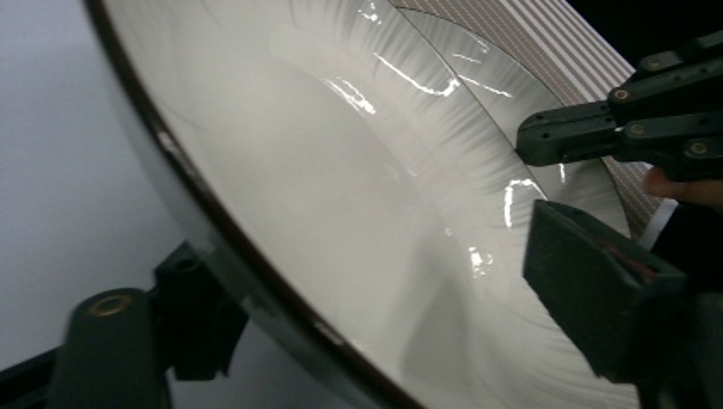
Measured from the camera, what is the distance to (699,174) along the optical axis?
0.16m

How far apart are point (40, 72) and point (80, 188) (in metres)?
0.05

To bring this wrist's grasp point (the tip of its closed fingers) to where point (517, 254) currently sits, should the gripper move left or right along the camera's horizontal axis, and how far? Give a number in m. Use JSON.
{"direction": "right", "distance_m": 0.066}

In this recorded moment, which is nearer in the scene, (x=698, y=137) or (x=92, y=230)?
(x=92, y=230)

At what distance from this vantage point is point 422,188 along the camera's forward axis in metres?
0.18

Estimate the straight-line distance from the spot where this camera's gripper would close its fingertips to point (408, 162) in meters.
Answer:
0.08

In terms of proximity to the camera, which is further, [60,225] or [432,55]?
[432,55]

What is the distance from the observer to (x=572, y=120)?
17.2 centimetres

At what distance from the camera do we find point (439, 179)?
0.19 metres

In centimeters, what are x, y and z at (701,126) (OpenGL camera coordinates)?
(14.0, 3.2, -15.1)

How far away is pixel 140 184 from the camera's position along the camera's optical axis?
0.444ft

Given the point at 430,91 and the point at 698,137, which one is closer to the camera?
the point at 698,137

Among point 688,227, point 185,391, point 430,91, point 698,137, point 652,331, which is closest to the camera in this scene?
point 652,331

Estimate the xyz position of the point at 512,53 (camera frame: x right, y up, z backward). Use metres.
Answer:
(0.126, 0.125, -0.304)

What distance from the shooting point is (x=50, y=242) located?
0.379 feet

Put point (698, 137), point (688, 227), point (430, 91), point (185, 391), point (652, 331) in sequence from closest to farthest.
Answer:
1. point (652, 331)
2. point (185, 391)
3. point (698, 137)
4. point (430, 91)
5. point (688, 227)

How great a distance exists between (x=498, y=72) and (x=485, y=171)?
6.3 cm

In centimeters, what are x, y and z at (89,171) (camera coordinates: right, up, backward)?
(-9.6, 1.2, -13.0)

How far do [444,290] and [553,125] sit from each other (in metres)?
0.10

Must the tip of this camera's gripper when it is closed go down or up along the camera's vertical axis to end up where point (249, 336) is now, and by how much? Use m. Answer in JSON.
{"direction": "down", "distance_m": 0.039}

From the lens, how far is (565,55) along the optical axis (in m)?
0.34

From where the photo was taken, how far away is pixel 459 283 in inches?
6.36

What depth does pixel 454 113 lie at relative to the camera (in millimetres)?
198

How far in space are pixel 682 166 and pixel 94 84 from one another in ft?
0.81

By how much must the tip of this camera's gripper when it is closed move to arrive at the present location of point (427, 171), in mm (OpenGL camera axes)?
(23, 23, -73)

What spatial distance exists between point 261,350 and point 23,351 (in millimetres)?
65

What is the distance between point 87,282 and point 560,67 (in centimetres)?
37.1
